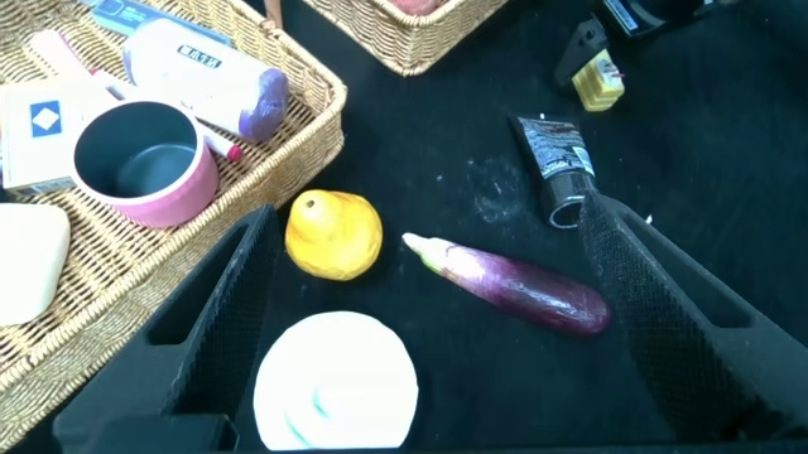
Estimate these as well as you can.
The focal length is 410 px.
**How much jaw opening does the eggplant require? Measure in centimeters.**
3.7

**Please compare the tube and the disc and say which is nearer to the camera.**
disc

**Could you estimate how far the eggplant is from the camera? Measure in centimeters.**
31.2

